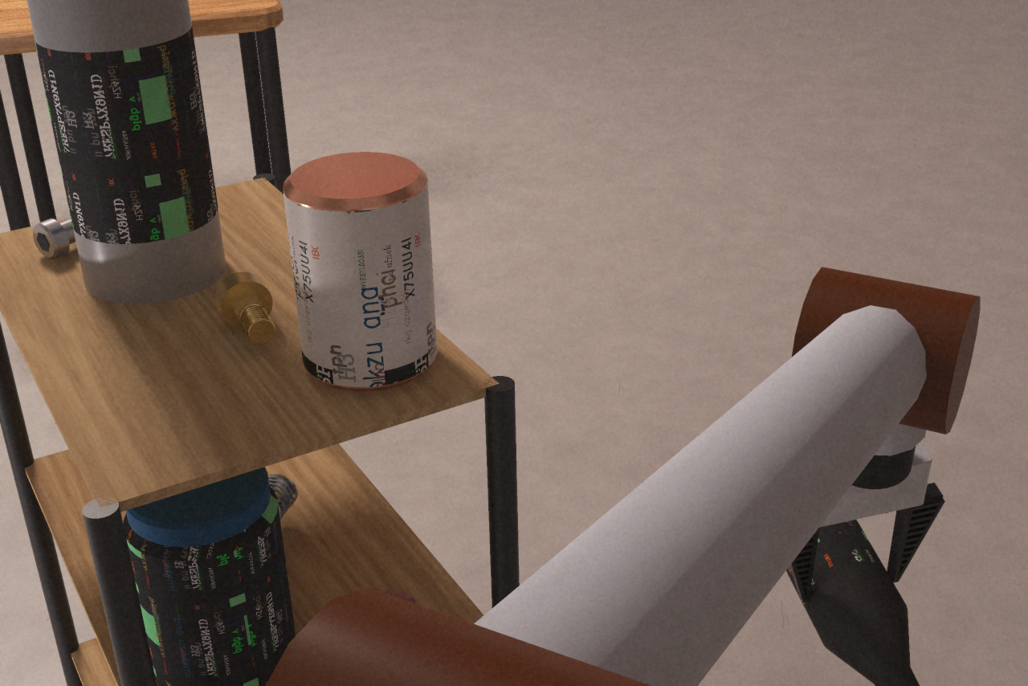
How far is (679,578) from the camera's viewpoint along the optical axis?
49.2 centimetres

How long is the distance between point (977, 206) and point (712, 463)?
1869 mm

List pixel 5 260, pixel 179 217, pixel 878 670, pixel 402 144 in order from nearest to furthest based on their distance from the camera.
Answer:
pixel 179 217, pixel 5 260, pixel 878 670, pixel 402 144

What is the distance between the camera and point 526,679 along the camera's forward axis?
0.384m

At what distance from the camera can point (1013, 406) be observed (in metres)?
1.682

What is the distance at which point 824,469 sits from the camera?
64.1 cm

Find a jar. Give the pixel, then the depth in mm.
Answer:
[213,582], 677 mm

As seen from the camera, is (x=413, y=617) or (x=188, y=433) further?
(x=188, y=433)

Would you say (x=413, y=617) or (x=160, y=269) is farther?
(x=160, y=269)

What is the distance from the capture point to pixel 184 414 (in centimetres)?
65.7

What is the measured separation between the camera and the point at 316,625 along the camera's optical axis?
0.407 metres

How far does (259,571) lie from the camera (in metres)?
0.693

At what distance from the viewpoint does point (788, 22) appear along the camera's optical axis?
3.399 meters

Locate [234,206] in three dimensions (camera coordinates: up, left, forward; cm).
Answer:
(9.7, 19.9, 90.2)

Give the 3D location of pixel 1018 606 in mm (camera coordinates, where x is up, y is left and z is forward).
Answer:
(-278, -532, 1334)

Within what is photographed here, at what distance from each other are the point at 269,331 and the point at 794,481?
0.972ft

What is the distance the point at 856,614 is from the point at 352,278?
23.20 inches

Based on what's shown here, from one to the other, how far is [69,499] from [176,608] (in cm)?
26.1
